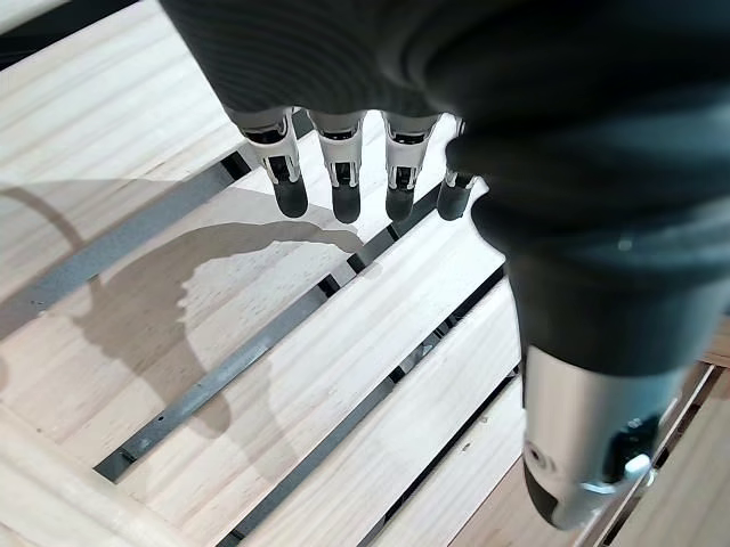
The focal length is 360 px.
* **the spot at column 107, row 445 distance from lens:** 156 millimetres.
* **camera range to the spot at column 299, row 394:** 203 millimetres.
* **farther from lens, the spot at column 149, row 351 or the spot at column 692, row 389:** The spot at column 692, row 389.
* **depth order the spot at column 405, row 235 vs the spot at column 233, row 130 - farther:** The spot at column 405, row 235.
* **the spot at column 70, row 121 depth (from camera):** 137 millimetres.
* **Euclidean distance the spot at column 233, row 130 to the spot at column 149, row 351:** 108 millimetres.
